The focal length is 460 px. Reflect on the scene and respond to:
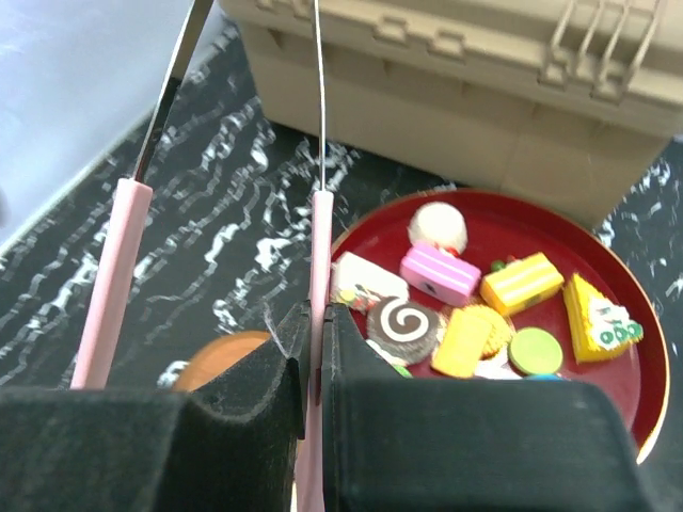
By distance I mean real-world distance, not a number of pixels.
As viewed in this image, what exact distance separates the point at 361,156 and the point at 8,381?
0.419 meters

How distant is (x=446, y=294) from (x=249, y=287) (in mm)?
189

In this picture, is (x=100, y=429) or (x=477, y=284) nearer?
(x=100, y=429)

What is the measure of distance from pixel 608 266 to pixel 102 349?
0.442 metres

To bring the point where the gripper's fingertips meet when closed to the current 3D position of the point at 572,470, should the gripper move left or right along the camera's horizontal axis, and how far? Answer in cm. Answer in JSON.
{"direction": "right", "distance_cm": 2.3}

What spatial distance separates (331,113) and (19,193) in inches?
14.53

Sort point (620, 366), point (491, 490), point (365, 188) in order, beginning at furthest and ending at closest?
point (365, 188) → point (620, 366) → point (491, 490)

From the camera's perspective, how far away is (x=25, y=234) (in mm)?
501

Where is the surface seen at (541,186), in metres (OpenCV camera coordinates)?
(0.196, -0.068, 0.452)

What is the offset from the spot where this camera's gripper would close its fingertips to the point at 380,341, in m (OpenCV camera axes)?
(0.040, 0.051, 0.230)

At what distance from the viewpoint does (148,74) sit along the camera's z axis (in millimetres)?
655

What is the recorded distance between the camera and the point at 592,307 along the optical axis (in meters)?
0.385

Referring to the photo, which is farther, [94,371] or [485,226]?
[485,226]

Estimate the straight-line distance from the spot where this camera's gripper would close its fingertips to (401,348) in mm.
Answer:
237

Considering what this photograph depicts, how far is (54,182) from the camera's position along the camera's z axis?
550 mm

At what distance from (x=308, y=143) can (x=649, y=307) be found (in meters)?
0.395

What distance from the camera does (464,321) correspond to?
0.393 metres

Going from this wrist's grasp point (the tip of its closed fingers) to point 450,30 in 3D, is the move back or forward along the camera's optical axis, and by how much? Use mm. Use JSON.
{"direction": "forward", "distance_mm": 215}

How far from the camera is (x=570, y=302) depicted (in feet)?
1.369

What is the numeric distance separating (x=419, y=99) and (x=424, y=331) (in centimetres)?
22.1

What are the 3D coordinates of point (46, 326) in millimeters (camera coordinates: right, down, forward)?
(-281, 67, 436)

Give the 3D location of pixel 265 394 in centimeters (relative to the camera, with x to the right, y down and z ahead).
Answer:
(-1.2, 2.3, 7.5)

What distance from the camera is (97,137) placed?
0.596 m

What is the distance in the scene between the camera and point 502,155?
448 mm

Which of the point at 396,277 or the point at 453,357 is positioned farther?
the point at 396,277

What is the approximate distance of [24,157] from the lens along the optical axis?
525 millimetres

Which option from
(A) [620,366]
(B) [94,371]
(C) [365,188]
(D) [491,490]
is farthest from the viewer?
(C) [365,188]
